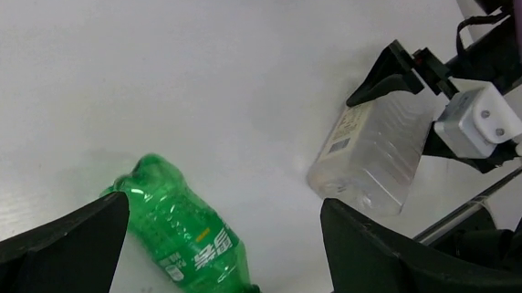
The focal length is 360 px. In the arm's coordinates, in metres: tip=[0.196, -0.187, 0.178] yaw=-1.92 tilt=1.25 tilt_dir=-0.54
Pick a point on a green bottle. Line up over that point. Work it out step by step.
Green bottle: pixel (181, 232)
Going straight down, the gripper lands at: (139, 232)
Gap right in the image ≈ 0.025 m
Gap up in the image ≈ 0.001 m
Image right, in the arm's axes = (cos(yaw), sin(yaw)) = (cos(-1.92), sin(-1.92)) = (-0.342, -0.940)
Image up, in the arm's axes = (-sin(yaw), cos(yaw)) = (0.940, -0.342)
Move = gap right * image right + gap up * image up = 0.025 * (-0.342, -0.940) + 0.001 * (0.940, -0.342) = (-0.008, -0.024) m
Target = tip + move = (0.196, -0.187) + (-0.008, -0.024) = (0.188, -0.211) m
Distance to move = sqrt((-0.008)^2 + (-0.024)^2) = 0.025 m
Lined up before the move (within 0.02 m)? 0.025 >= 0.02, so no
